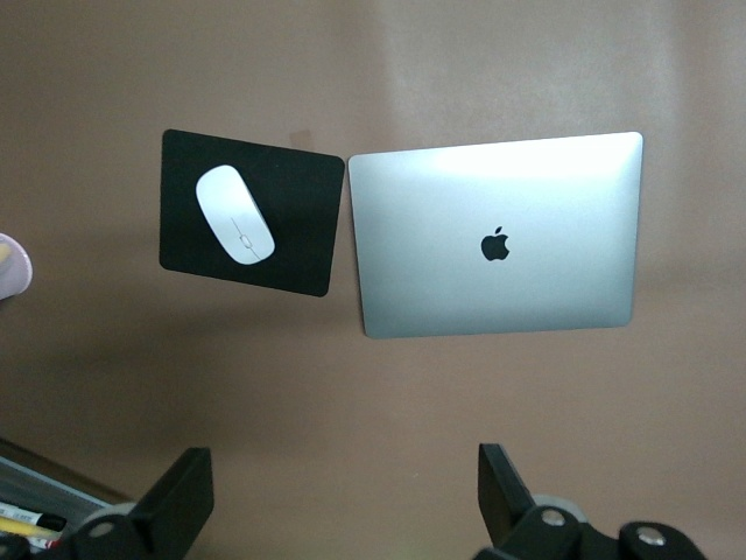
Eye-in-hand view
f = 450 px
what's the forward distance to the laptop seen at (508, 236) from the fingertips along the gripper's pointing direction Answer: Approximately 33.8 centimetres.
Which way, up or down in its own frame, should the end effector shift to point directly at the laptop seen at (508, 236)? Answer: It's up.
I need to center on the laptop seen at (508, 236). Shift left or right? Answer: Hmm, right.
